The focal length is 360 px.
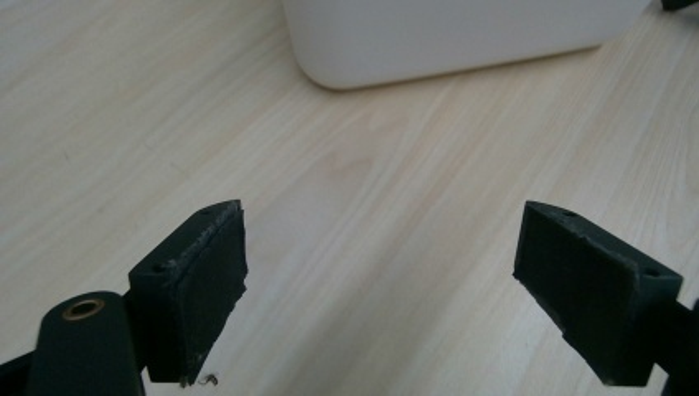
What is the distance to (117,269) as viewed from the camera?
20.1 centimetres

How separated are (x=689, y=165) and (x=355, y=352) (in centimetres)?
23.3

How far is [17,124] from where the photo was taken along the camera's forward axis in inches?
9.82

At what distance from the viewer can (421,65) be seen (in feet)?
0.78

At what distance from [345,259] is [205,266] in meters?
0.13

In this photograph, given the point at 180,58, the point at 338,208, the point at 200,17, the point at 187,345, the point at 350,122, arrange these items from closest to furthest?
the point at 187,345, the point at 338,208, the point at 350,122, the point at 180,58, the point at 200,17

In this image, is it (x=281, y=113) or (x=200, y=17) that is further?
(x=200, y=17)

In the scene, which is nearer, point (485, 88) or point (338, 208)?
point (338, 208)

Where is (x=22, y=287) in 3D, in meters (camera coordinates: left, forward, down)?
(0.182, 0.198, 0.050)

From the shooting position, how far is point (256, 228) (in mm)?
209

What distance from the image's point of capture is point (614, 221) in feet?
0.67

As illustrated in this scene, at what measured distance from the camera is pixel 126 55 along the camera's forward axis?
27.8cm

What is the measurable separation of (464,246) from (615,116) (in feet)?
0.48

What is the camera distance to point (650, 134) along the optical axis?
23.2cm

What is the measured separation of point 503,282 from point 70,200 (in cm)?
26.2

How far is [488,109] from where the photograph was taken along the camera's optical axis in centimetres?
24.4

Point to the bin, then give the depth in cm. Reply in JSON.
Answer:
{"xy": [445, 38], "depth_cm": 22.5}

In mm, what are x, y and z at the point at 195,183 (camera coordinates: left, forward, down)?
(97, 224, -9)
